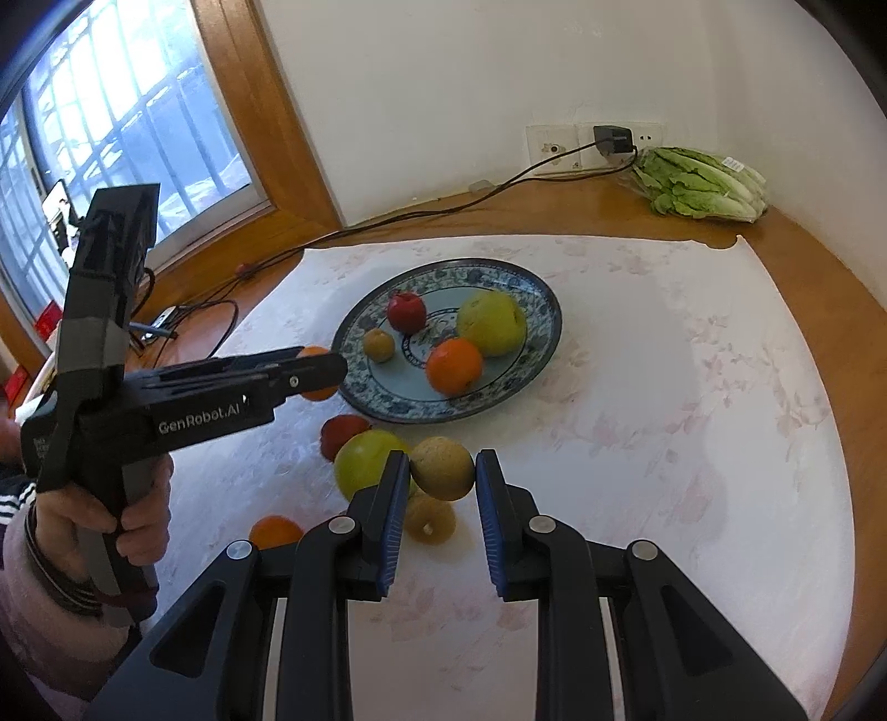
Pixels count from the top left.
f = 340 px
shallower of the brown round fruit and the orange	brown round fruit
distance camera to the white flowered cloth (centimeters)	17
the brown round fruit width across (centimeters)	2
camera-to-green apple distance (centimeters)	16
